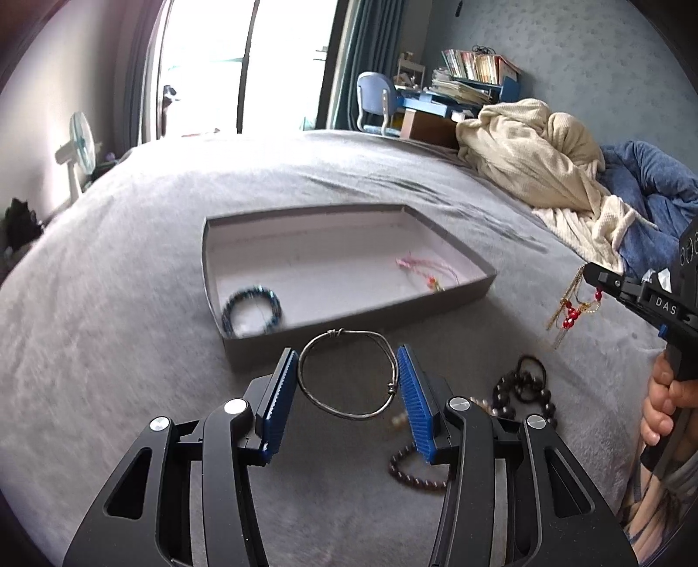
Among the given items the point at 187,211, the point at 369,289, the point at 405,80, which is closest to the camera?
the point at 369,289

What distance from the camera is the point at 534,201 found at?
32.42 inches

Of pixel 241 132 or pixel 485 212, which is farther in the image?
pixel 241 132

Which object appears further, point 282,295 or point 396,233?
point 396,233

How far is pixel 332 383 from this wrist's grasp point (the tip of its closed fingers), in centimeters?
6.0

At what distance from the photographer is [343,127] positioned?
83.47 inches

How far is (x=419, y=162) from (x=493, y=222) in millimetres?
483

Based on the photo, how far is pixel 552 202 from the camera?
76.0 cm

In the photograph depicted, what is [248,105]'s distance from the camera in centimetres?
205.3

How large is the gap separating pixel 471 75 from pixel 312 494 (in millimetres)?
2142

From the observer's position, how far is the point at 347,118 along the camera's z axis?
206.5 cm

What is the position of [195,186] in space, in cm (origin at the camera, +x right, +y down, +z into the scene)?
(-29.2, -19.3, 42.5)

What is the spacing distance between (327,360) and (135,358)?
0.153m

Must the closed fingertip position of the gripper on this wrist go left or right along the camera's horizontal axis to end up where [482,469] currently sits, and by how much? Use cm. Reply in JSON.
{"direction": "right", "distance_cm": 3.2}

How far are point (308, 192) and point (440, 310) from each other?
34.0cm

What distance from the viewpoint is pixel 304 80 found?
199.3 centimetres

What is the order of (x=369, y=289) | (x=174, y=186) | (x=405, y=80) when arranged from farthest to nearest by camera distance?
(x=405, y=80), (x=174, y=186), (x=369, y=289)

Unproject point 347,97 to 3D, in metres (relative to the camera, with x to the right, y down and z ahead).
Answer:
(-0.010, -1.687, 1.938)

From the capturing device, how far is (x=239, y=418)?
6.9cm

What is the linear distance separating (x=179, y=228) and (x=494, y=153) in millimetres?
1158

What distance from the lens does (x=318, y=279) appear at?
0.272 m

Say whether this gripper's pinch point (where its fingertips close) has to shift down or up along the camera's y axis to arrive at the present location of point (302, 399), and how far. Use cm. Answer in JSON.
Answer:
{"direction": "down", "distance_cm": 3.8}

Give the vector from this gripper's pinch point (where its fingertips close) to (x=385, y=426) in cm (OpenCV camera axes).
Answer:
(2.4, 5.6, 2.8)

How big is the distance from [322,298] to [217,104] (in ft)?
9.515

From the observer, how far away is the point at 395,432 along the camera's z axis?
0.156 m

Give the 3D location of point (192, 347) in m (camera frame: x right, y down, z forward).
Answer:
(-0.119, 0.045, 0.176)

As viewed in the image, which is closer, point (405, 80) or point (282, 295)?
point (282, 295)
